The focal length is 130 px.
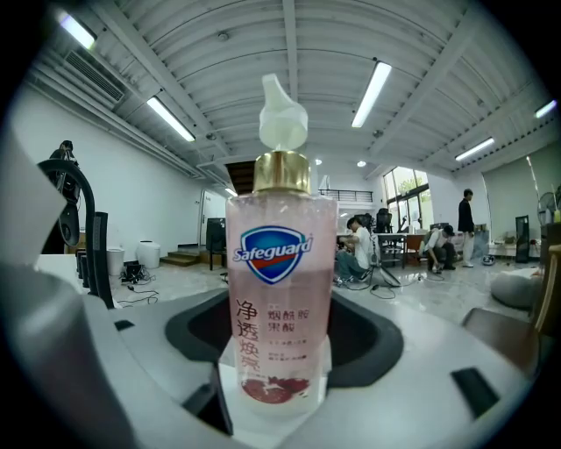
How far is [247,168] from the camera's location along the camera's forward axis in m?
3.528

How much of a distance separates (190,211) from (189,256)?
1.679m

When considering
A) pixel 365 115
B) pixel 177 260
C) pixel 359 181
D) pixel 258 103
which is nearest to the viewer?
pixel 365 115

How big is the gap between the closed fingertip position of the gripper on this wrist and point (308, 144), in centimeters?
332.8

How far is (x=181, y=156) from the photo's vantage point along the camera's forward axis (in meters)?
2.858

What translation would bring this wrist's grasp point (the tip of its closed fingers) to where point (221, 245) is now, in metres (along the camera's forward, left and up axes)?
(2.827, 1.420, -0.452)

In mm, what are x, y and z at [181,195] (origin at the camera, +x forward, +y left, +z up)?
(3262, 2909, 859)

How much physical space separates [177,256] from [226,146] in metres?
2.936

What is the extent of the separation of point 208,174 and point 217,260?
8.433 ft

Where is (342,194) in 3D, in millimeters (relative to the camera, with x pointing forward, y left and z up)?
(5578, -2727, 1371)

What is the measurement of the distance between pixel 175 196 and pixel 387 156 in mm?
5725

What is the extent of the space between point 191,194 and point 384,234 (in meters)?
5.321

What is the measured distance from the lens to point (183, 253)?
9.462 feet

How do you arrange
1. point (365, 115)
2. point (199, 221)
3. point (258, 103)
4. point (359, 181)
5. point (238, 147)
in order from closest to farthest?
point (365, 115) < point (258, 103) < point (238, 147) < point (199, 221) < point (359, 181)

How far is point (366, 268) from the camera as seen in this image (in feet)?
5.635

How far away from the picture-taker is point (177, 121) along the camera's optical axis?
1.467 meters

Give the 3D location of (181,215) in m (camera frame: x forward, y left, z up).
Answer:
(3.328, 2.930, 0.273)

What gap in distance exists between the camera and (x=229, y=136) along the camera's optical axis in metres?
2.455

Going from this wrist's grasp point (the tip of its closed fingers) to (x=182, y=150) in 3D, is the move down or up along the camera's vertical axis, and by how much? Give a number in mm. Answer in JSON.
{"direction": "up", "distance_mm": 1944}

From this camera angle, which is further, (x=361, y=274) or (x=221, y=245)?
(x=221, y=245)

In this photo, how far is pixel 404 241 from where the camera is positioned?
235.7 cm

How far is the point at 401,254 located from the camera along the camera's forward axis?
2523mm

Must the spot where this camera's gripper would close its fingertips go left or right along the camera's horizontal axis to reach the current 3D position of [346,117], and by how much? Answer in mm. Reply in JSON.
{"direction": "right", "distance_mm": 1180}

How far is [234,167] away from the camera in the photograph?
137.37 inches

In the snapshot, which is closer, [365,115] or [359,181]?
[365,115]

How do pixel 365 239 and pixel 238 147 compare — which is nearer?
pixel 365 239

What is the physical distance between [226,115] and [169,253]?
3439mm
